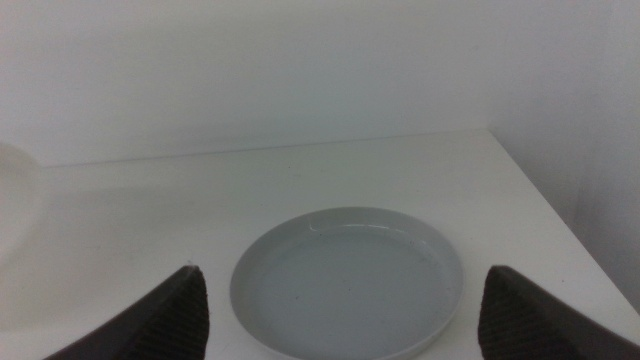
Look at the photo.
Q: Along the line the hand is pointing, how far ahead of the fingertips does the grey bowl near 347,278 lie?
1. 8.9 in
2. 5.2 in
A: 1
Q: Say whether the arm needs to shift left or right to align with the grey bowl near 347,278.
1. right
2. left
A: 1
